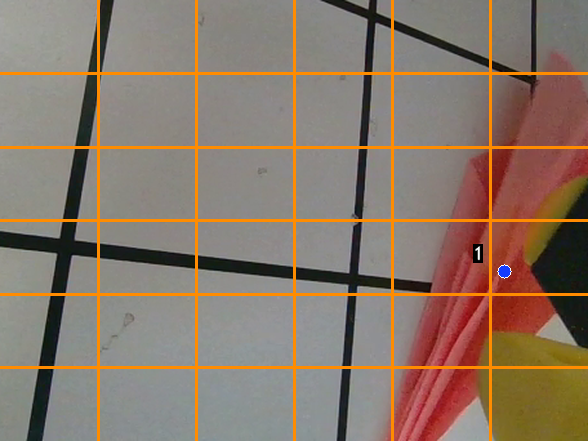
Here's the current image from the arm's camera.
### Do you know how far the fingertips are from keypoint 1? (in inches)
6.5

